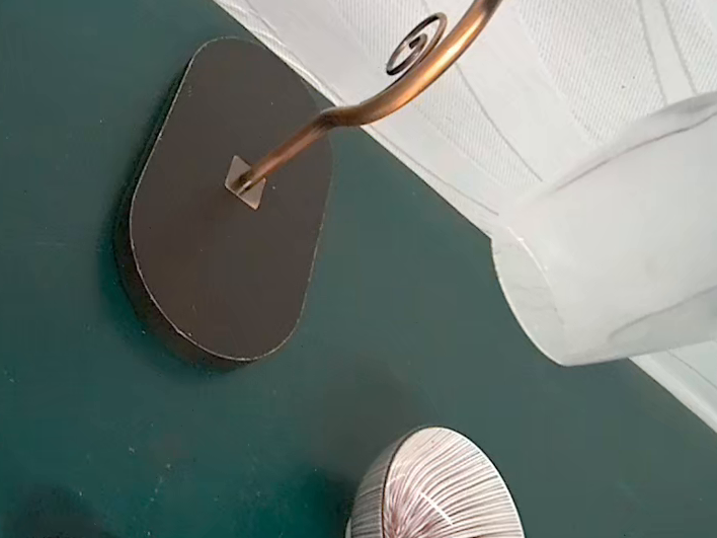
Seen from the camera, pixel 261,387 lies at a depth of 38.1 centimetres.
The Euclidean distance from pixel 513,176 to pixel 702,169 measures 36.7 centimetres.
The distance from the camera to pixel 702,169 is 22.7 centimetres.
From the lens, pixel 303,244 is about 42.1 centimetres away.
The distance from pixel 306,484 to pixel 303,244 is 13.3 centimetres.
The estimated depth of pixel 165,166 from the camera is 36.2 centimetres.
